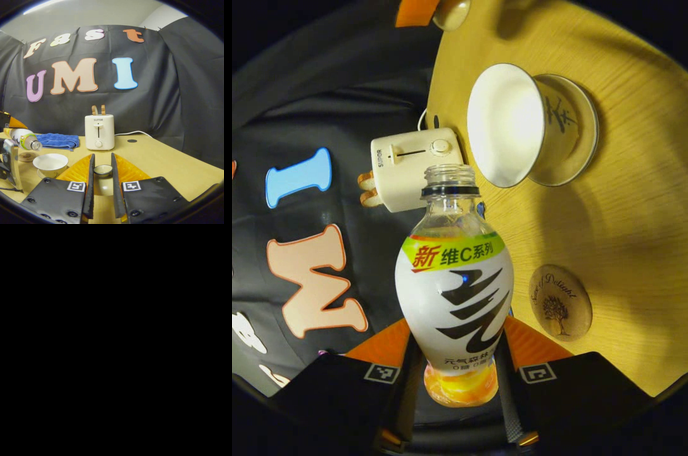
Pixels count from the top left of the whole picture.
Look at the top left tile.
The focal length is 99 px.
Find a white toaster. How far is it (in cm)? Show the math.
Position in the image: (99, 132)
Edge pixels: (85, 132), (114, 132)
Size in the image = 114 - 85 = 29 px
Physical size ≈ 13.0 cm
Distance from the camera = focal length × physical size / size in the image = 99 × 13.0 / 29 = 44.4 cm
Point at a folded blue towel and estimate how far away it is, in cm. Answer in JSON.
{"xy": [58, 140], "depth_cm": 47.5}
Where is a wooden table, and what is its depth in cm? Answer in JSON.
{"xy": [169, 165], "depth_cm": 23.3}
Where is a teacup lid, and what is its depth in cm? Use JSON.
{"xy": [103, 170], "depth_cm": 11.0}
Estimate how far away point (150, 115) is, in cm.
70.8
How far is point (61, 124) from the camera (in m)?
0.774
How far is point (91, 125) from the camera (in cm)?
43.0
